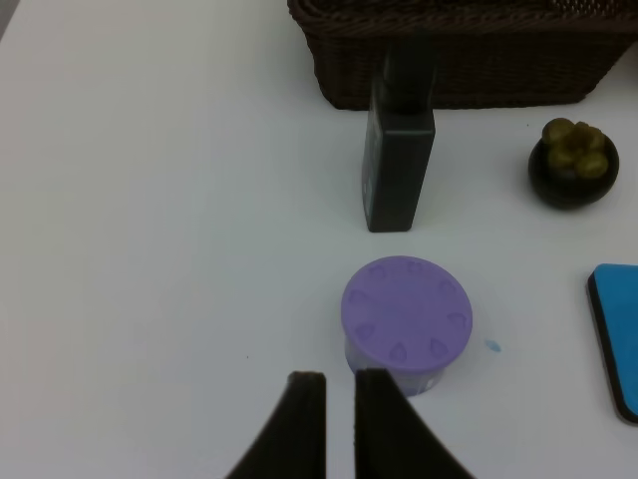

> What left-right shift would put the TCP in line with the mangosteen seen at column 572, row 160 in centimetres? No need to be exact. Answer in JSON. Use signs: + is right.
{"right_cm": 17}
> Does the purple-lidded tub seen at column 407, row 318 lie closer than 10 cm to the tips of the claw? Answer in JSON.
{"value": false}
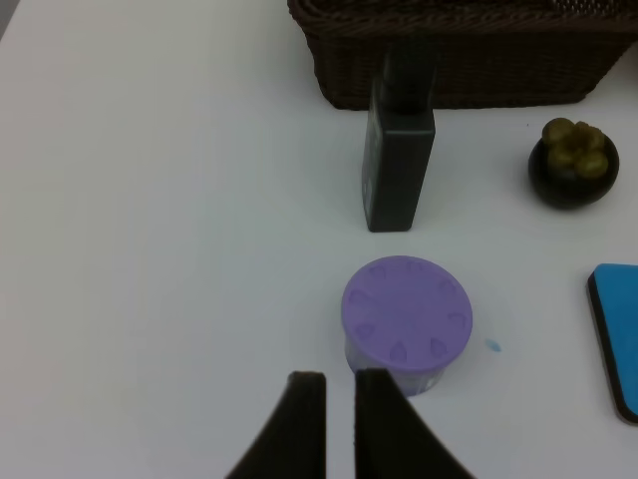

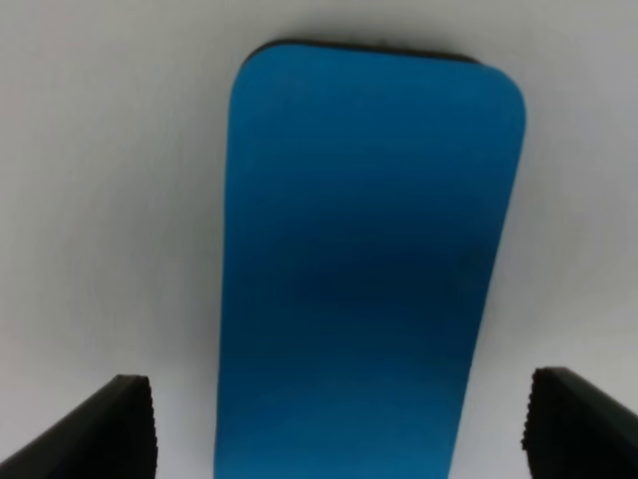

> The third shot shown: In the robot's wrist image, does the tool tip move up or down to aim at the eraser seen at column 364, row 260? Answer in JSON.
{"value": "up"}
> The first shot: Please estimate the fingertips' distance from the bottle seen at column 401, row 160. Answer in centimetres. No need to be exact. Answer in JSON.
{"value_cm": 28}
